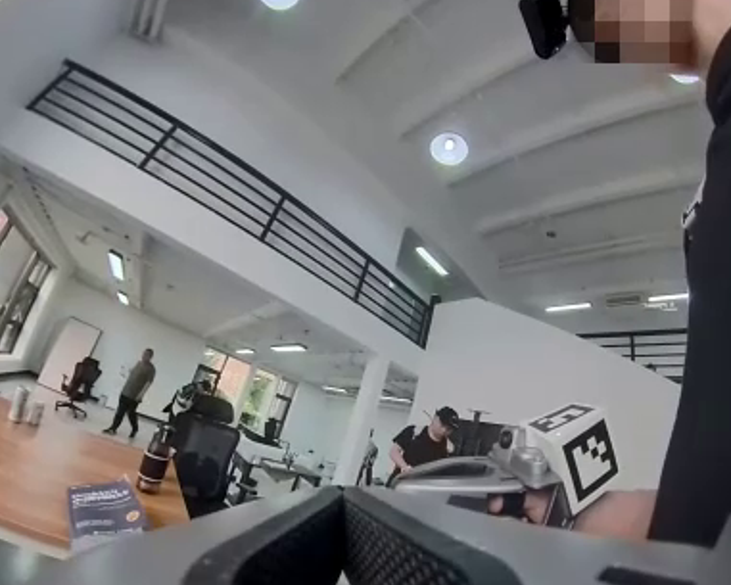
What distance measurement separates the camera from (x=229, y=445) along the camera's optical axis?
1832 millimetres

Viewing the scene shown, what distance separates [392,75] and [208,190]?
3300 millimetres

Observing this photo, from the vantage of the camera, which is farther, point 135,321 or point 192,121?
point 135,321

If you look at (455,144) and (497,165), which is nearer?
(455,144)

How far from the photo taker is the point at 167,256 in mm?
3589

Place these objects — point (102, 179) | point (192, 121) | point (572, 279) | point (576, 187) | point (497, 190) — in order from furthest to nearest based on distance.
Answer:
1. point (572, 279)
2. point (497, 190)
3. point (576, 187)
4. point (192, 121)
5. point (102, 179)

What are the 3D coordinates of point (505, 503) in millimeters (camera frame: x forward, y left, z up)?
(184, -117, -163)

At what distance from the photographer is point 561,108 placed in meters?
3.676

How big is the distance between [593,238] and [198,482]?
24.187 feet

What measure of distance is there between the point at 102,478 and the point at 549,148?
615.0 cm

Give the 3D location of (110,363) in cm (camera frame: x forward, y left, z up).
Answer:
(485.3, 557.1, -136.0)

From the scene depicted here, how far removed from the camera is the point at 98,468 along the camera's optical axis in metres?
0.677

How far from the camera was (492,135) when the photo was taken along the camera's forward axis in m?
4.495

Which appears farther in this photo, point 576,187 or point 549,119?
point 576,187

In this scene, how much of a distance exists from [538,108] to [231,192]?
446.3 cm

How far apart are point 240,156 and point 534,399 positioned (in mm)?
4607

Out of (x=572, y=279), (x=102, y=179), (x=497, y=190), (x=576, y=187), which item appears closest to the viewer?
(x=102, y=179)

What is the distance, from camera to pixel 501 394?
3350 millimetres

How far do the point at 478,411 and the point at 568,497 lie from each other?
3.392 meters

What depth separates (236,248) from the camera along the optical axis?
2.907m

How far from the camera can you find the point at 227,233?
2.861m

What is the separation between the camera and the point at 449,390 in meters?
3.887

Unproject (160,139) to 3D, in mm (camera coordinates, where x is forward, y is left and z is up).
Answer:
(2662, 2191, 1794)
